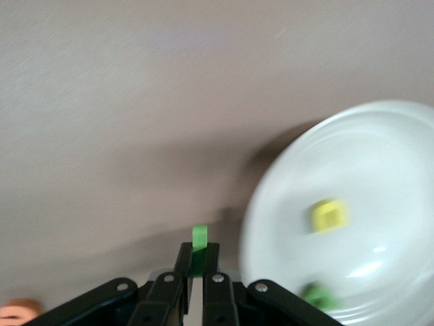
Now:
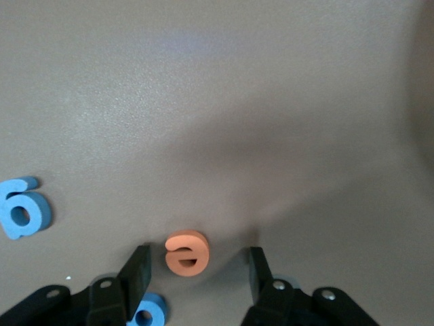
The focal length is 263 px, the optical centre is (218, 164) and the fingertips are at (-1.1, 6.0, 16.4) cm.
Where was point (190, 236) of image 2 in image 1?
[14, 307]
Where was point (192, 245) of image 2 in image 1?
[18, 313]
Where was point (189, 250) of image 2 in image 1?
[14, 318]
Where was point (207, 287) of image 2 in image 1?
out of view
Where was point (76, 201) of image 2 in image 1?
out of view
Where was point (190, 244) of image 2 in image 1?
[16, 313]
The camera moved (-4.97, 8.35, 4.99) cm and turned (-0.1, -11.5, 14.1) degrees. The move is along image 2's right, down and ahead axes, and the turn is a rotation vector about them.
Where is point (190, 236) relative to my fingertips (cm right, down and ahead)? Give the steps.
In image 1: (14, 307)
Lens distortion: small
Corrected for the turn = (14, 307) rotated by (0.1, 11.5, -14.1) degrees = (122, 326)
Disparity in y = 326 - 236 = 90 px
Pixels from centre = 326 - 164 = 162 px
Depth = (focal length × move down - pixels from centre × move ahead) / disparity = (263 × 8.35 - 162 × 4.99) / 90 = (2196.05 - 808.38) / 90 = 1387.67 / 90 = 15.4 cm
Right of the camera = (x - centre x) × depth / focal length = (190 - 218) × 15.4 / 263 = -1.6 cm
Down from the camera = (y - centre y) × depth / focal length = (236 - 164) × 15.4 / 263 = 4.2 cm
Offset = (right, down, depth) - fingertips = (-1.6, 4.2, 15.4) - (-1.1, 6.0, 16.4) = (-0.5, -1.8, -1.0) cm
Would closing now pinch that exact spot? no
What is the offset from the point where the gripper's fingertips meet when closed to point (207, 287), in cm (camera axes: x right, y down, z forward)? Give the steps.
In image 1: out of view, so can't triangulate
Depth by eye ≈ 16.1 cm
Right of the camera = (x - centre x) × depth / focal length = (207 - 218) × 16.1 / 263 = -0.7 cm
Down from the camera = (y - centre y) × depth / focal length = (287 - 164) × 16.1 / 263 = 7.5 cm
Offset = (right, down, depth) - fingertips = (-0.7, 7.5, 16.1) - (-1.1, 6.0, 16.4) = (0.4, 1.5, -0.3) cm
Would closing now pinch that exact spot? maybe
